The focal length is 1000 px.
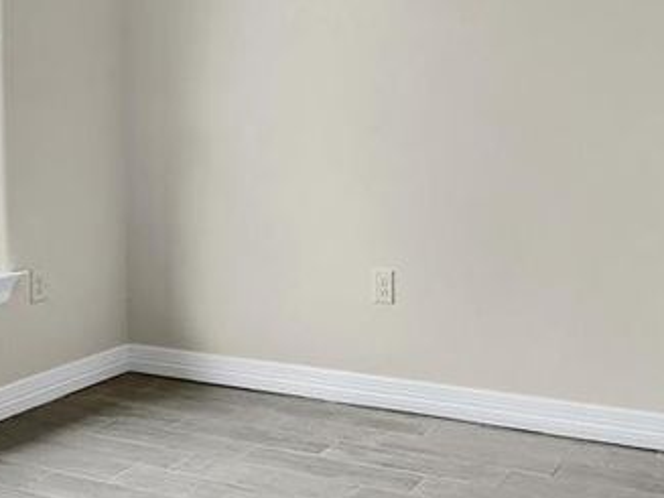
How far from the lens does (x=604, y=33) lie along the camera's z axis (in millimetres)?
3242

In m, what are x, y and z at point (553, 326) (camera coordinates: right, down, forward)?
(0.75, 0.25, 3.47)

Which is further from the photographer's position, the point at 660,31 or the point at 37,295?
the point at 37,295

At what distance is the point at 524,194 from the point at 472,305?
45 cm

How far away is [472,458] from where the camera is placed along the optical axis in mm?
3275

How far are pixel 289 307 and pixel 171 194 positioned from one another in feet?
2.29

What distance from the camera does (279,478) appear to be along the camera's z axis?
10.2 feet

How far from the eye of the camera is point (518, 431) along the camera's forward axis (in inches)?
139

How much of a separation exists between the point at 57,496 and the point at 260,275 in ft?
4.25

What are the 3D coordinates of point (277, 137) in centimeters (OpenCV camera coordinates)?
(-22, -44, 387)

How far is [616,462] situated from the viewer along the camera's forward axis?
3.25 m

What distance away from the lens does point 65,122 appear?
384 centimetres

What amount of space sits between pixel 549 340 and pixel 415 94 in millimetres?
975

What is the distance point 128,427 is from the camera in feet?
11.7

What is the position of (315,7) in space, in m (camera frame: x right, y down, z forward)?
(-0.06, -0.93, 3.72)

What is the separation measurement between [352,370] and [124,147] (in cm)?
135

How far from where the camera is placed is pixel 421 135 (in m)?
3.59

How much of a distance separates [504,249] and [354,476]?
95 centimetres

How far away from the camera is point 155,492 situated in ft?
9.81

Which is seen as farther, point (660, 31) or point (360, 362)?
point (360, 362)
